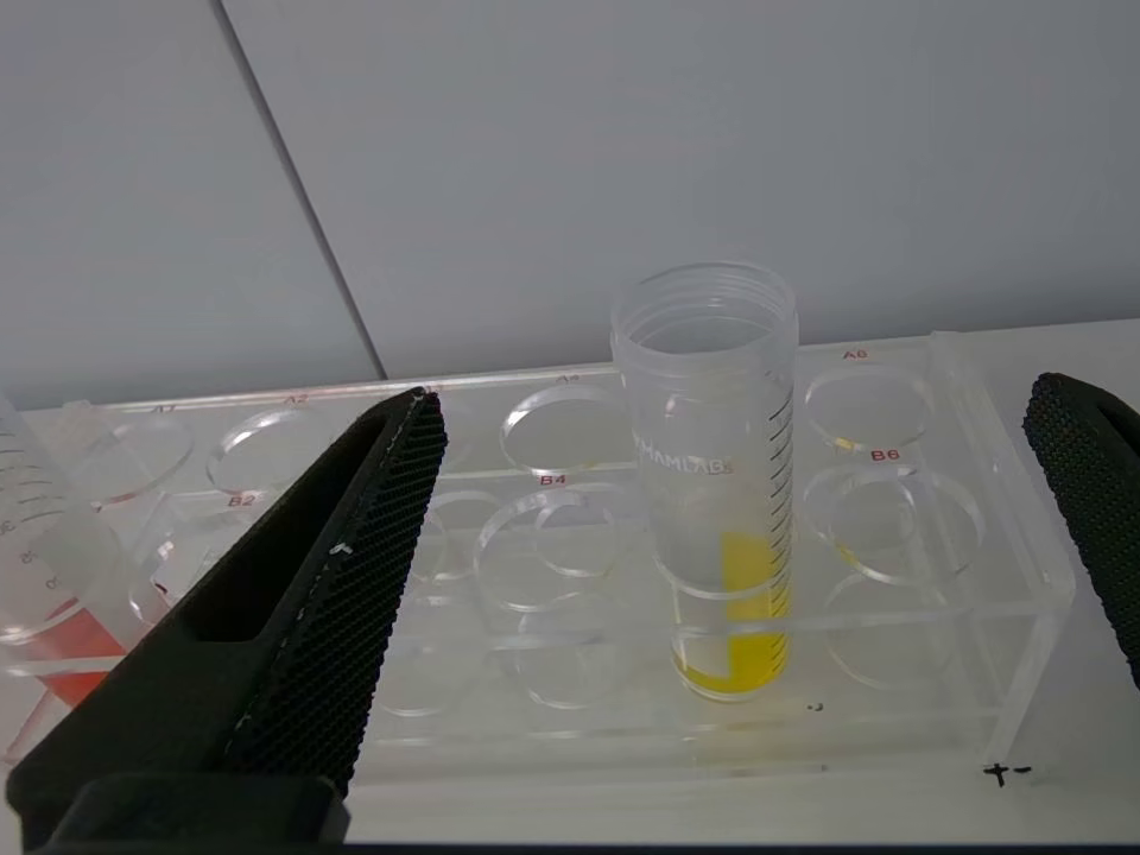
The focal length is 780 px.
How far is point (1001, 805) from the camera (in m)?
0.180
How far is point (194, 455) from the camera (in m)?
0.199
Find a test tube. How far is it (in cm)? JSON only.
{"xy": [703, 318], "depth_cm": 12.9}
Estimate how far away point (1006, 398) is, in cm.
28.4
